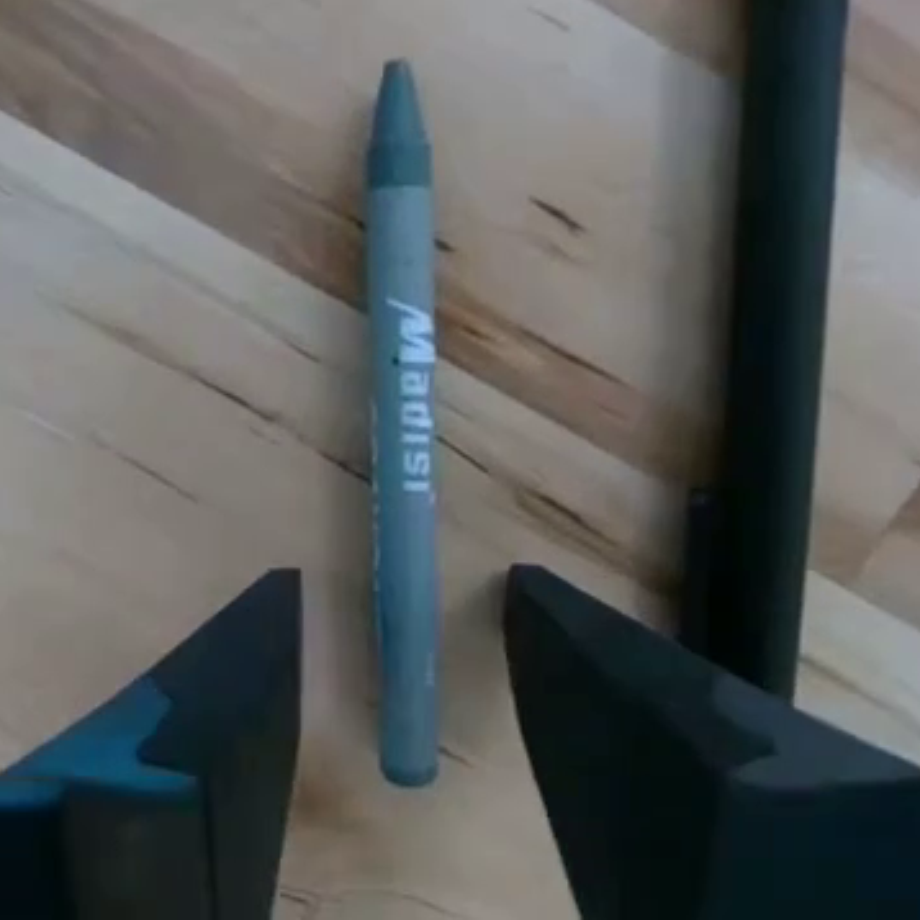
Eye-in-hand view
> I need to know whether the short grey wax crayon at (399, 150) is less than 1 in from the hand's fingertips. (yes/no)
no
